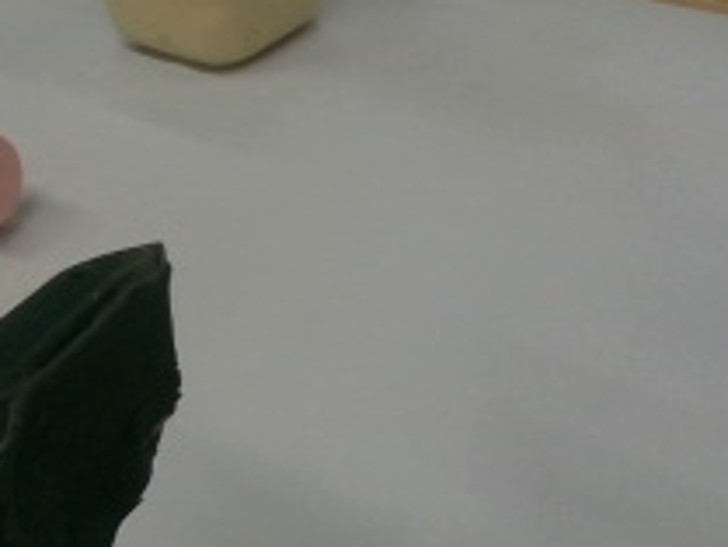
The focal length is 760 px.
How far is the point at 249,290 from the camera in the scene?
0.792ft

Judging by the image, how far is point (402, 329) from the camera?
22.6 cm

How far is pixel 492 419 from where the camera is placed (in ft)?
0.65

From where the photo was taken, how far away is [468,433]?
0.20m

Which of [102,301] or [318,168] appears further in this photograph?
[318,168]

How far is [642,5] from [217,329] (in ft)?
1.00

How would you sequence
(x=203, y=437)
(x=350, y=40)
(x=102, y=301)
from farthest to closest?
(x=350, y=40) > (x=203, y=437) > (x=102, y=301)

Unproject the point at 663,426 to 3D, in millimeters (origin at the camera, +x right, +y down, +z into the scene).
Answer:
(78, 40, 194)

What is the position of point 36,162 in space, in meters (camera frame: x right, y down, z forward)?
(-0.127, -0.044, 0.304)

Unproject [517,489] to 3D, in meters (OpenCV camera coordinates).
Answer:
(0.037, 0.052, 0.183)

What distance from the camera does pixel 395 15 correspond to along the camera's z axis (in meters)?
0.40

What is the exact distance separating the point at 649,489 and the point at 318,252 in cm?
12.6

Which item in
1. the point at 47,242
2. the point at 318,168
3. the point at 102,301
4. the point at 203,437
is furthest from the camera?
the point at 318,168

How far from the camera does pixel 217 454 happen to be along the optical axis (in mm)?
196

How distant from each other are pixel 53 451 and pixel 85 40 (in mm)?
364

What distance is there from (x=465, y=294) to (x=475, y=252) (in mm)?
21

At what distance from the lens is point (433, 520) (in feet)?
0.59

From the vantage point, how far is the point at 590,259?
0.799ft

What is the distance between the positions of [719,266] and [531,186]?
72 millimetres

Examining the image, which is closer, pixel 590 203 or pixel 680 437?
pixel 680 437

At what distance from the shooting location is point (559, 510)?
0.585 ft

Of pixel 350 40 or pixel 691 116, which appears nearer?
pixel 691 116

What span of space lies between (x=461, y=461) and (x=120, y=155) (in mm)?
190
